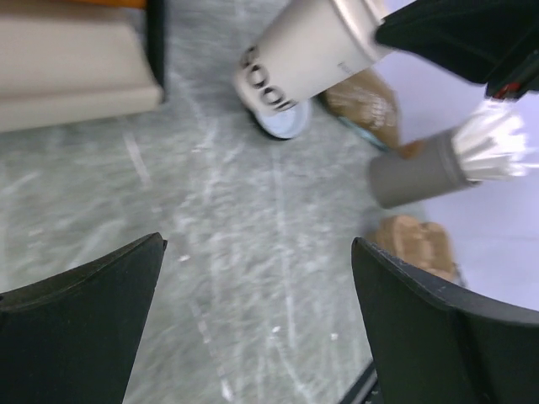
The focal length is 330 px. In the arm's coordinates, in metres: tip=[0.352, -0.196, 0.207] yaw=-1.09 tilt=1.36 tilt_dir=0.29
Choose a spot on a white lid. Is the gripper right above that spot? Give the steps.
White lid: pixel (283, 125)
Spot straight below the gripper: (115, 288)
Offset right in the picture ≈ 0.170 m
Offset up in the picture ≈ 0.235 m
Picture right, in the arm's axes = (cos(yaw), sin(yaw)) = (cos(-1.09), sin(-1.09)) = (0.462, -0.887)
Picture up, in the arm's axes = (-sin(yaw), cos(yaw)) = (0.887, 0.462)
Move = offset right × picture right + offset up × picture up = 0.170 × (0.462, -0.887) + 0.235 × (0.887, 0.462) = (0.287, -0.042) m
Goal = tip + move = (0.352, -0.196) + (0.287, -0.042) = (0.639, -0.238) m
Distance to move = √(0.287² + (-0.042)²) = 0.290 m
Lined up (within 0.02 m)? 0.290 ≥ 0.02, so no
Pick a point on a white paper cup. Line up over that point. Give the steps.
White paper cup: pixel (318, 42)
Spot straight below the gripper: (115, 288)
Offset right in the picture ≈ 0.051 m
Offset up in the picture ≈ 0.162 m
Picture right, in the arm's axes = (cos(yaw), sin(yaw)) = (cos(-1.09), sin(-1.09)) = (0.462, -0.887)
Picture up, in the arm's axes = (-sin(yaw), cos(yaw)) = (0.887, 0.462)
Move = offset right × picture right + offset up × picture up = 0.051 × (0.462, -0.887) + 0.162 × (0.887, 0.462) = (0.167, 0.030) m
Goal = tip + move = (0.352, -0.196) + (0.167, 0.030) = (0.519, -0.166) m
Distance to move = √(0.167² + 0.030²) = 0.170 m
Lined up to begin with (within 0.02 m)? 0.170 ≥ 0.02, so no
